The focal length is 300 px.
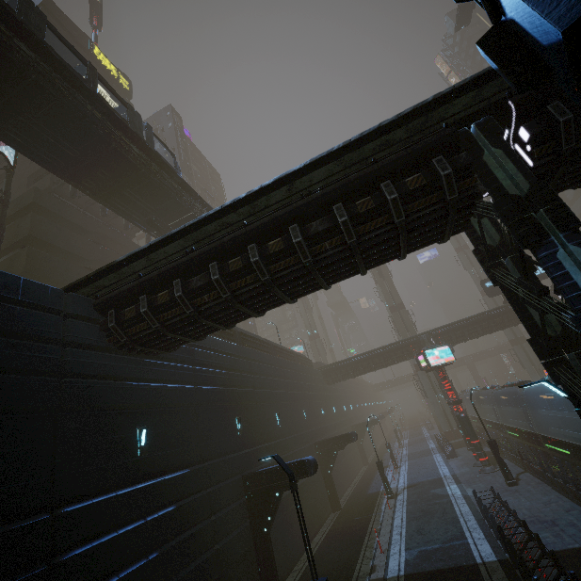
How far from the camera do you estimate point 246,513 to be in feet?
44.2

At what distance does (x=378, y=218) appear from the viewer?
8.06 meters

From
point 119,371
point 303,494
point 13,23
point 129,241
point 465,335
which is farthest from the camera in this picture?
point 465,335

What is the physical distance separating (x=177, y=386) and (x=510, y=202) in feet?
41.9

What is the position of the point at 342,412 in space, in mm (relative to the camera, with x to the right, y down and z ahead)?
(6881, 16242, 40079)

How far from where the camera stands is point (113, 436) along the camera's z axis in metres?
9.31

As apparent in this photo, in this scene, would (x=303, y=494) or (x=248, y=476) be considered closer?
(x=248, y=476)

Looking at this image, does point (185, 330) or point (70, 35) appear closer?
point (185, 330)

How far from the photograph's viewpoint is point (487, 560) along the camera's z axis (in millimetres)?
11419

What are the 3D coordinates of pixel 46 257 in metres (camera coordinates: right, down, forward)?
(-17.20, -2.34, 21.07)

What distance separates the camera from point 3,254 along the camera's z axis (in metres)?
21.5

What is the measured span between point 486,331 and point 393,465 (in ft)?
57.0

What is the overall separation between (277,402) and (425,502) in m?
11.3

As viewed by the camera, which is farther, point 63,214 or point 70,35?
point 70,35

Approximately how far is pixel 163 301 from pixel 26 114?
13.9 meters

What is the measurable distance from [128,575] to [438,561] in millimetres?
11716

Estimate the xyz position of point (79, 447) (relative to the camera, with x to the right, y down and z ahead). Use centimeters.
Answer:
(-585, 436, 828)

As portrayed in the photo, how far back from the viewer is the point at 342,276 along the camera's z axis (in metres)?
9.81

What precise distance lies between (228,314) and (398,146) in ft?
23.6

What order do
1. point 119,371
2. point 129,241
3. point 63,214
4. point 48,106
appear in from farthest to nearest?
point 129,241 > point 63,214 > point 48,106 > point 119,371

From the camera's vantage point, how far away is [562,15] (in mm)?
2134

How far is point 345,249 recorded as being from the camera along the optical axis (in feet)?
28.1

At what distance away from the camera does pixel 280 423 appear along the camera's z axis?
20.9 metres
